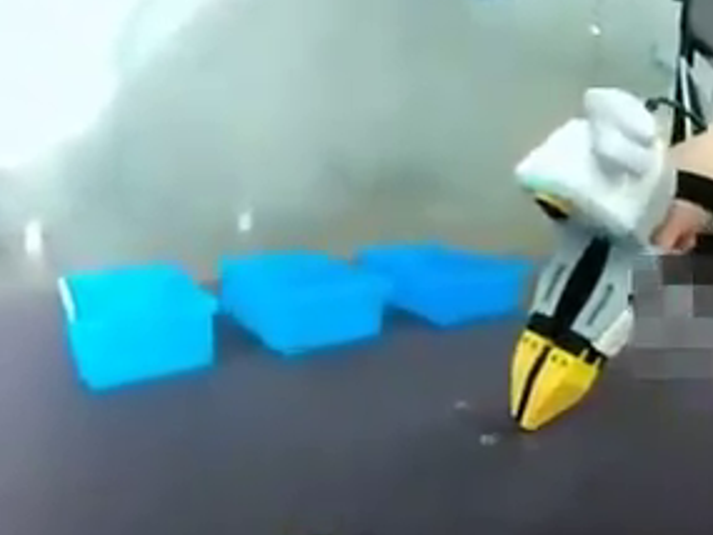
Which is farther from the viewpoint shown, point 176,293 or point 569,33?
point 569,33

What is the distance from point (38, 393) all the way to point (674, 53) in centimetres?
162.0

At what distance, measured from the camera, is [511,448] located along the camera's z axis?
0.30 m

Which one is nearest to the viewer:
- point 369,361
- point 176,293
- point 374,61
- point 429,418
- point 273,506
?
point 273,506

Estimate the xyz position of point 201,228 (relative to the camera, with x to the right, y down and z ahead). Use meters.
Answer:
(-0.214, -0.056, 0.706)

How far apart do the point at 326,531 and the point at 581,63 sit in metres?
1.13

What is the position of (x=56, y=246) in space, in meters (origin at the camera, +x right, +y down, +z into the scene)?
(-0.388, -0.038, 0.599)

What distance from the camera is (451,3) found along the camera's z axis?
0.84 m

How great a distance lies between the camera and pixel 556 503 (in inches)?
9.40

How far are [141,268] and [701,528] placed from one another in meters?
0.51

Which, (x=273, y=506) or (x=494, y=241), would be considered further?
(x=494, y=241)

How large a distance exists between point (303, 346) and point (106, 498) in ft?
0.78

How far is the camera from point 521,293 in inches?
27.70

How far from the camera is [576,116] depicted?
107.5 cm

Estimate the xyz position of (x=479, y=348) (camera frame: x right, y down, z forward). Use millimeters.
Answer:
(114, 76, 483)

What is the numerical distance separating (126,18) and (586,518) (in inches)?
27.83

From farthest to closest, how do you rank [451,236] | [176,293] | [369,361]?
[451,236]
[176,293]
[369,361]

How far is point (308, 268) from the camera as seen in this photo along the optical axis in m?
0.59

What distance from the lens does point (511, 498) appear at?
0.25 metres

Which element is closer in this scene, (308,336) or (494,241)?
(308,336)

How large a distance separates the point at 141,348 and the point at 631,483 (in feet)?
1.12

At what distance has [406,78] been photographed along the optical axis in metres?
0.83

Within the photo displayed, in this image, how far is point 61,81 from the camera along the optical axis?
55.6cm
